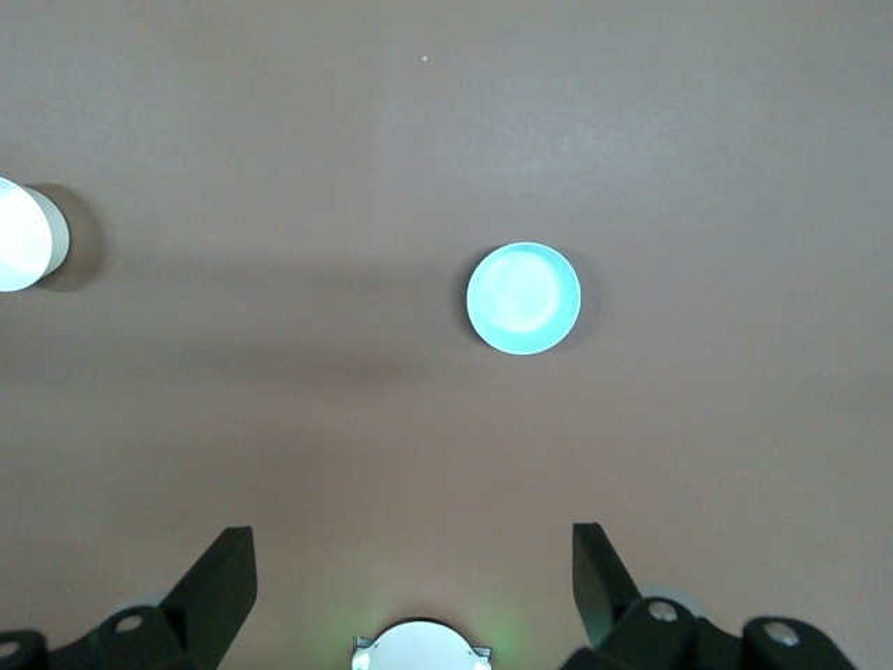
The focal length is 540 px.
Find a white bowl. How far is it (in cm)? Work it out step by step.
Pixel: (32, 222)
Opposite edges: (34, 191), (34, 282)
Size in pixels = 282 - 191 = 91 px
Physical size ≈ 9.4 cm
Distance from the camera = focal length × physical size / size in pixels = 540 × 9.4 / 91 = 55.8 cm
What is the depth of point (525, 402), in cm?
64.0
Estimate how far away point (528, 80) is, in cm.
55.2
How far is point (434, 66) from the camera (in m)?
0.55
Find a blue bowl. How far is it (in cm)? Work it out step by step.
Pixel: (522, 299)
Opposite edges: (466, 298), (579, 298)
Size in pixels = 579 - 466 = 113 px
Physical size ≈ 12.1 cm
Distance from the camera = focal length × physical size / size in pixels = 540 × 12.1 / 113 = 57.8 cm
